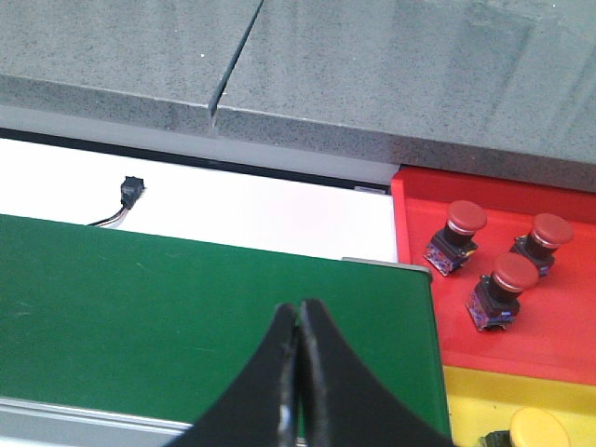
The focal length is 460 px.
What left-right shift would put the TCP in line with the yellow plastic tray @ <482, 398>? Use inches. Should be 6.0 inches to the right.
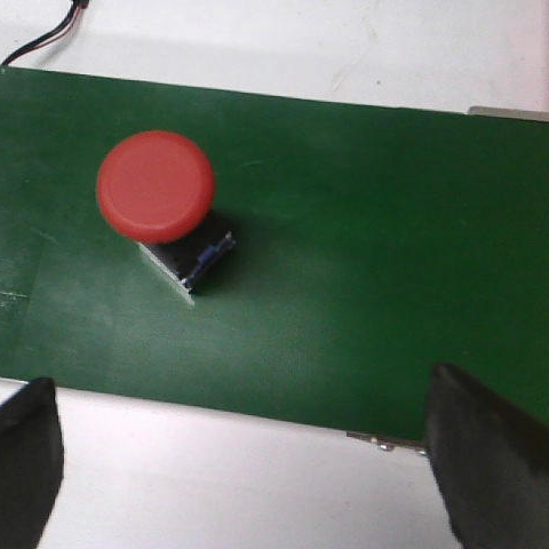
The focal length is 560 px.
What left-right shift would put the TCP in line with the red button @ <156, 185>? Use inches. Should be 1.2 inches to the left.
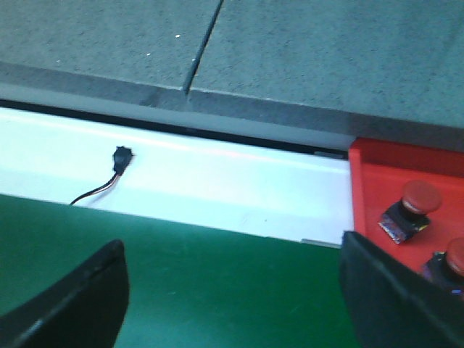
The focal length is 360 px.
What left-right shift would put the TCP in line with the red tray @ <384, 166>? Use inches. Should be 7.9 inches to the right.
